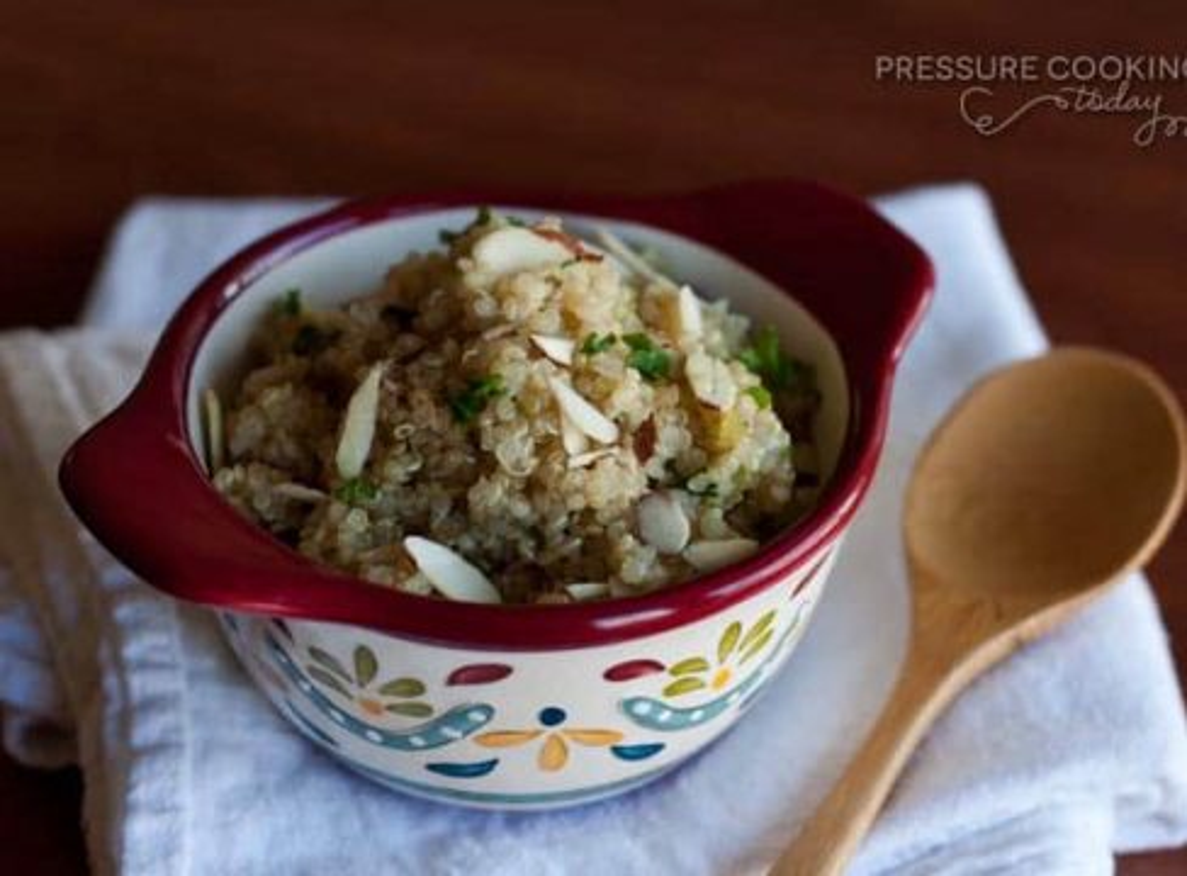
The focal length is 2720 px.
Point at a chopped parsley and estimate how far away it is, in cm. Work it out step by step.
Pixel: (777, 363)
Edges: (750, 346), (811, 388)
Size in the image = sqrt((811 - 750)^2 + (388 - 346)^2) = 74 px
True size ≈ 1.5 cm
Depth = focal length * true size / size in the image = 2720 * 1.5 / 74 = 55.1 cm
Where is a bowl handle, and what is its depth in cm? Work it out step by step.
Pixel: (828, 261)
Edges: (721, 188), (915, 324)
Size in the image = sqrt((915 - 721)^2 + (324 - 188)^2) = 237 px
True size ≈ 4.8 cm
Depth = focal length * true size / size in the image = 2720 * 4.8 / 237 = 55.1 cm
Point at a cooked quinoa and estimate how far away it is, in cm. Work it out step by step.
Pixel: (519, 424)
Edges: (207, 419), (811, 429)
Size in the image = sqrt((811 - 207)^2 + (429 - 419)^2) = 604 px
True size ≈ 11.1 cm
Depth = focal length * true size / size in the image = 2720 * 11.1 / 604 = 50.0 cm
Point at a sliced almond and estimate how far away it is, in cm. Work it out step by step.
Pixel: (358, 424)
Edges: (346, 475), (378, 363)
Size in the image = sqrt((378 - 346)^2 + (475 - 363)^2) = 116 px
True size ≈ 2.1 cm
Depth = focal length * true size / size in the image = 2720 * 2.1 / 116 = 49.2 cm
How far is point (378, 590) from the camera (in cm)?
46.7
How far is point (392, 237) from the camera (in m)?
0.562
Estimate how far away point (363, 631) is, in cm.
47.1
